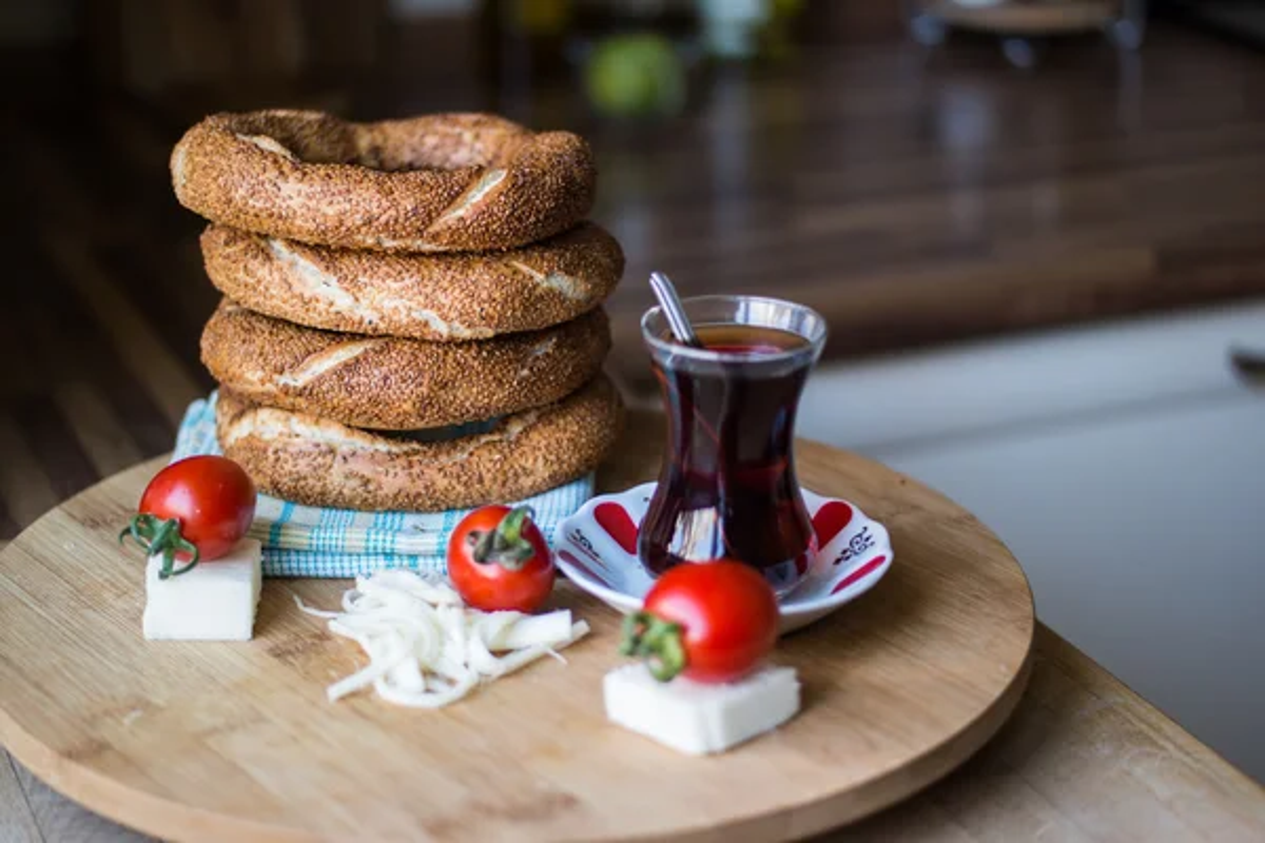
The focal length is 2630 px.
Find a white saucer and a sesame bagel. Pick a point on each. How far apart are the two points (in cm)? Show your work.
White saucer: at (804, 605), depth: about 81.2 cm
Sesame bagel: at (382, 180), depth: about 86.7 cm
Difference across the image: about 19.2 cm
Depth difference = 86.7 - 81.2 = 5.5 cm
Straight-line distance = sqrt(difference across the image^2 + depth difference^2) = sqrt(19.2^2 + 5.5^2) = 20.0 cm
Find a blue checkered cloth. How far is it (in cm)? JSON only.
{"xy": [355, 527], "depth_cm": 89.2}
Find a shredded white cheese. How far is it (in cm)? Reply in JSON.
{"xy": [435, 639], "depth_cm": 82.4}
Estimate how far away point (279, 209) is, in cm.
86.9
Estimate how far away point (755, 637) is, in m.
0.77
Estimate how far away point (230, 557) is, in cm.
84.9
